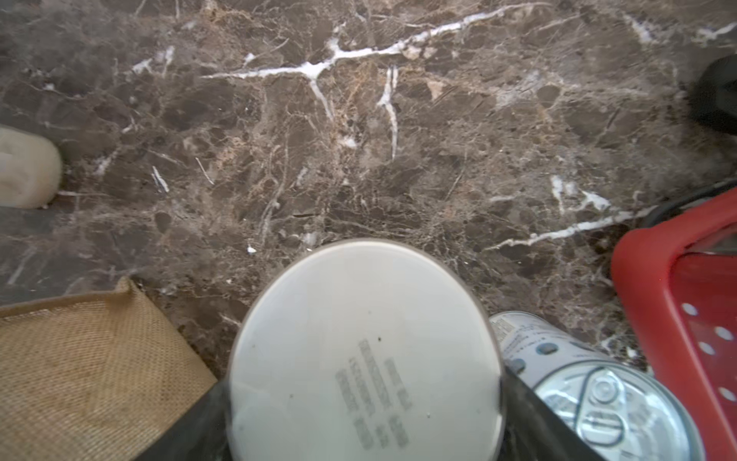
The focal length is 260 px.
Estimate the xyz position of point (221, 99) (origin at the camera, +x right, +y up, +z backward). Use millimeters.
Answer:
(-128, 106, -226)

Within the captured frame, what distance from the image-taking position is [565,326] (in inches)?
7.44

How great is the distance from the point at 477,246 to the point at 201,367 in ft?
0.758

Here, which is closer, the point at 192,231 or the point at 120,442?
the point at 120,442

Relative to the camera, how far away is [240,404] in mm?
75

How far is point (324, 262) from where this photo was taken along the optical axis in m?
0.080

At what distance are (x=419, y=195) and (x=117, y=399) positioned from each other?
22.8cm

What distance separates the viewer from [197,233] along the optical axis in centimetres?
22.2

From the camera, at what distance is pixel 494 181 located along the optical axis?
19.9 cm

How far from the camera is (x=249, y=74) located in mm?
224

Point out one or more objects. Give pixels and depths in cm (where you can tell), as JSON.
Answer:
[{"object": "white-lidded seed jar", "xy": [359, 319]}, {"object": "pull-tab tin", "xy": [598, 399], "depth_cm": 11.2}]

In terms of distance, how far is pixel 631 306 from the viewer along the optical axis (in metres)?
0.166

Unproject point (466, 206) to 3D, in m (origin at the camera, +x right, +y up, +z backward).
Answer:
(0.077, 0.016, -0.200)

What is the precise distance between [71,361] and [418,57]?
1.000 feet

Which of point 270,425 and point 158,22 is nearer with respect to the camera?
point 270,425

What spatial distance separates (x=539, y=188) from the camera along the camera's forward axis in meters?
0.195

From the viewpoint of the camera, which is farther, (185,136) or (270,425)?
(185,136)

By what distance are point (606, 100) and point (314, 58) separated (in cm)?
23.1
